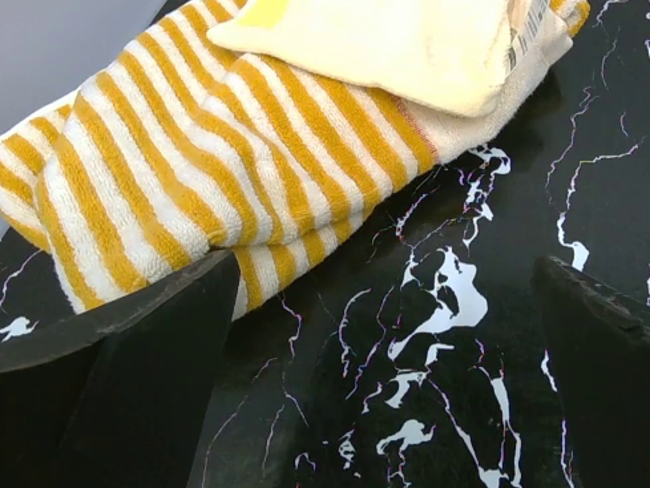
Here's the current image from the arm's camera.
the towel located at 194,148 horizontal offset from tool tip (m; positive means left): 0.081
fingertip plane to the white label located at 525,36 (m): 0.134
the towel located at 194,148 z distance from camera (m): 0.219
